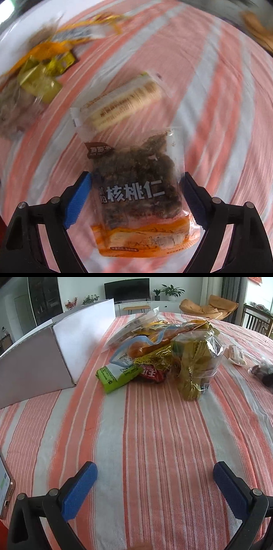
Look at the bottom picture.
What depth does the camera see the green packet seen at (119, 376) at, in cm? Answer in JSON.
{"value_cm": 17.3}

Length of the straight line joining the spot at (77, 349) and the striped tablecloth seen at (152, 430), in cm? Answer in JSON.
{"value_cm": 18.6}

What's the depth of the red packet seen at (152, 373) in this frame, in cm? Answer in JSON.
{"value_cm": 17.8}

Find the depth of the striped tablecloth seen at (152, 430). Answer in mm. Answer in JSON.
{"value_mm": 139}

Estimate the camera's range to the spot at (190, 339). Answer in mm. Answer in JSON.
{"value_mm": 124}

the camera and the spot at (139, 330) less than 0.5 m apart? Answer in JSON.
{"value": true}

